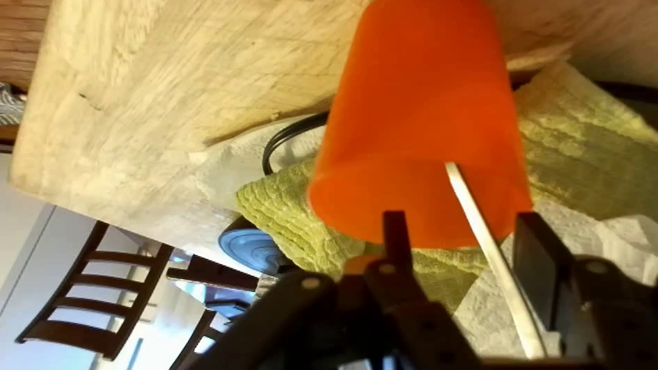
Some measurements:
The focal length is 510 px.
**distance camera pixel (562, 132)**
around 21.5 centimetres

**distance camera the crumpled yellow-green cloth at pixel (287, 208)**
around 32.1 centimetres

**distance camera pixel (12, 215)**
around 250.4 centimetres

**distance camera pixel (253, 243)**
around 46.5 centimetres

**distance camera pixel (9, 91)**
around 228.7 centimetres

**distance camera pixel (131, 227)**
around 56.4 centimetres

